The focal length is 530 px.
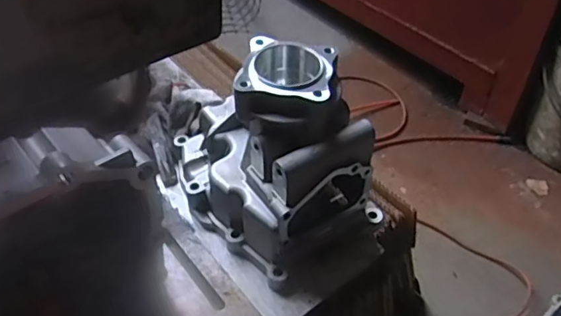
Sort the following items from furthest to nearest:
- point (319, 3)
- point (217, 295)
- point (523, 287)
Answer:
point (319, 3), point (523, 287), point (217, 295)

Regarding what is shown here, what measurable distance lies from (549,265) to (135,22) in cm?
122.5

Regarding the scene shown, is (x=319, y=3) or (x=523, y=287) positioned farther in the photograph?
(x=319, y=3)

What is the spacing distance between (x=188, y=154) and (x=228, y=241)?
0.428 feet

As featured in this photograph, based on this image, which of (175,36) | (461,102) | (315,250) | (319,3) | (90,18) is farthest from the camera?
(319,3)

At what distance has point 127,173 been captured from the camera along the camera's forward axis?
0.410 m

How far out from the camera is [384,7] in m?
1.683

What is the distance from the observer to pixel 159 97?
74.5 centimetres

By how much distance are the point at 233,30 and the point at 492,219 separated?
107.9 cm

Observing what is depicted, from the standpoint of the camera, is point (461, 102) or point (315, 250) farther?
point (461, 102)

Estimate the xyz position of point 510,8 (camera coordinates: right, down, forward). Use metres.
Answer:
(0.578, -0.376, 1.343)

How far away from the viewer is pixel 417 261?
122.9 centimetres

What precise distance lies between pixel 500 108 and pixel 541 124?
0.120m

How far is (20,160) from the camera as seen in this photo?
0.395 m

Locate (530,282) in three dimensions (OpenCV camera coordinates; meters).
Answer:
(0.559, 0.277, 1.187)

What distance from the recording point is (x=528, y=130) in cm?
148.0

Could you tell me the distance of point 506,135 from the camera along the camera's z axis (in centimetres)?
151.0

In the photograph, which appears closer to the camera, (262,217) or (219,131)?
(262,217)

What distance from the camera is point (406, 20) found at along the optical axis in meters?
1.616

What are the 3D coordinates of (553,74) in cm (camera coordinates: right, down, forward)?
(67.6, -20.6, 132.1)

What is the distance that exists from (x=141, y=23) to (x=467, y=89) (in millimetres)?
1425

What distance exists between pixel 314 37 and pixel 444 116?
551 millimetres

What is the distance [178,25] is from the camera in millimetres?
289
